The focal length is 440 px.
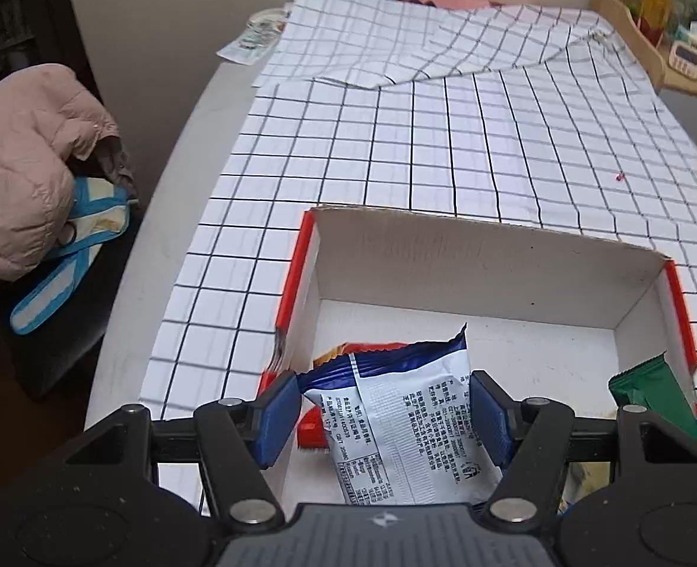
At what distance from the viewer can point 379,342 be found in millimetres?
366

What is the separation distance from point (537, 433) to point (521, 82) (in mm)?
683

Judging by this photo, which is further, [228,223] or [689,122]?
[689,122]

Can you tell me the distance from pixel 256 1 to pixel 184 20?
0.597 ft

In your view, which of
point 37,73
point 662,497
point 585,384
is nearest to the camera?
point 662,497

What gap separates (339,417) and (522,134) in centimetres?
51.6

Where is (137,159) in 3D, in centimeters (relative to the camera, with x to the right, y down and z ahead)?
(-63.8, -36.3, 119.2)

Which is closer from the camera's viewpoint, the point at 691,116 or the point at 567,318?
the point at 567,318

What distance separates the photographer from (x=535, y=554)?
0.158 feet

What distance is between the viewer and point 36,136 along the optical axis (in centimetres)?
70.1

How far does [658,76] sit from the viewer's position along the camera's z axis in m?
0.617

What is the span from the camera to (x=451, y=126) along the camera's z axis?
543 millimetres

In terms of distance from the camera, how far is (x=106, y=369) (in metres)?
0.353

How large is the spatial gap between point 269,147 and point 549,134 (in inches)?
14.59

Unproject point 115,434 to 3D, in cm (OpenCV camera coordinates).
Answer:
(-5.3, 3.4, 8.7)

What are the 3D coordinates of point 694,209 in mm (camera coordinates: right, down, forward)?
(460, -98, 458)

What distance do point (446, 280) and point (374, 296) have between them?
0.212 ft

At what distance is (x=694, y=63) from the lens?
0.622 metres

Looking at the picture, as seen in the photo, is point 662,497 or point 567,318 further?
point 567,318

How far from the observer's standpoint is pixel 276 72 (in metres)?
0.618

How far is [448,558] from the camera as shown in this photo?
5.0 centimetres

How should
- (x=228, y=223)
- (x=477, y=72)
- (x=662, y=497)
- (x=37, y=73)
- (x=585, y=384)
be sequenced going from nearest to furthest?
(x=662, y=497)
(x=585, y=384)
(x=228, y=223)
(x=477, y=72)
(x=37, y=73)

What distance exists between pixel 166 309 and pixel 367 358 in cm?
29.2
